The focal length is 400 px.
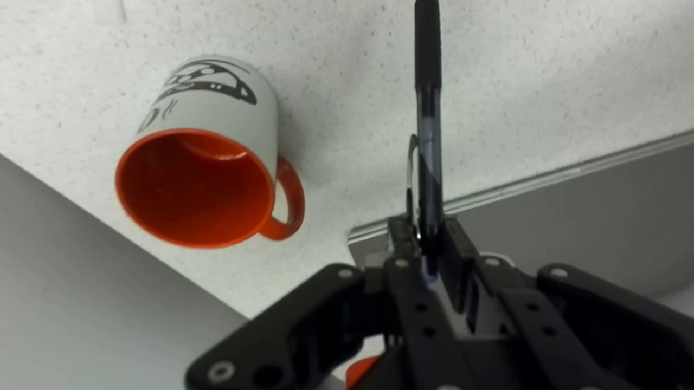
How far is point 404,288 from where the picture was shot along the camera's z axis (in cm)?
10.7

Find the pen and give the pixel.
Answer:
[429,124]

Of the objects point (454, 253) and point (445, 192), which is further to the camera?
point (445, 192)

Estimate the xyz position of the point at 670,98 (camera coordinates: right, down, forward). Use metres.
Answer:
(0.264, -0.081, 0.327)

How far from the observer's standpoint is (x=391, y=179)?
0.347m

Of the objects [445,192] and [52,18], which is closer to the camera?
[52,18]

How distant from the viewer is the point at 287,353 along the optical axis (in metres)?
0.090

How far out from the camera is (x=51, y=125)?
28.4cm

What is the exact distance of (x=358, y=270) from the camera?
0.122 metres

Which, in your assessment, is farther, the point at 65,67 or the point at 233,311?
the point at 233,311

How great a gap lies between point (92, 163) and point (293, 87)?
167 mm

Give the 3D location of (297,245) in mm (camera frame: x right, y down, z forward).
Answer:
(-49, 47, 384)

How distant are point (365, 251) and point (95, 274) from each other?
10.31 inches

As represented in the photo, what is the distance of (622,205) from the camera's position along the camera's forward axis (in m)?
0.399

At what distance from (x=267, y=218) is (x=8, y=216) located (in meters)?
0.268

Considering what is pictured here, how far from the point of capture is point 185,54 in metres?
0.262

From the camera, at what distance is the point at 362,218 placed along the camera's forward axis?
372 millimetres

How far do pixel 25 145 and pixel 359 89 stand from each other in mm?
248
